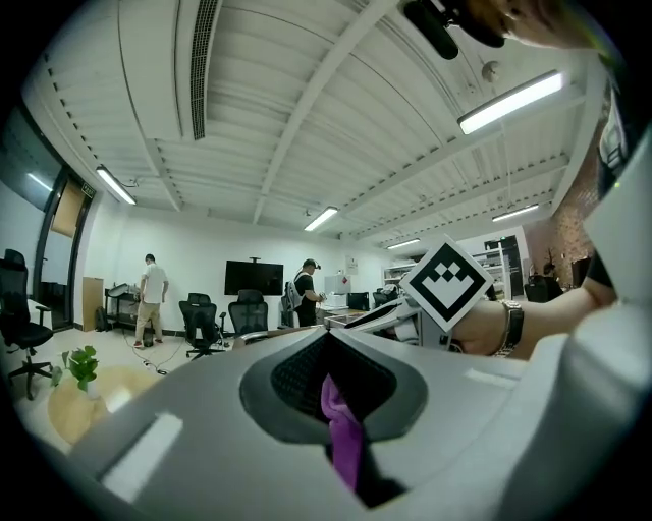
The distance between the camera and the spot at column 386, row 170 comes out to eight feet.
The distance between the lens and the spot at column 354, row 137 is six feet.
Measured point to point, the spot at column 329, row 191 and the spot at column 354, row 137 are four feet apart.
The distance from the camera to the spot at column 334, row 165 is eight feet.
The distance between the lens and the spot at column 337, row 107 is five feet.
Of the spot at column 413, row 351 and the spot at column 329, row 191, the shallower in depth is the spot at column 413, row 351.
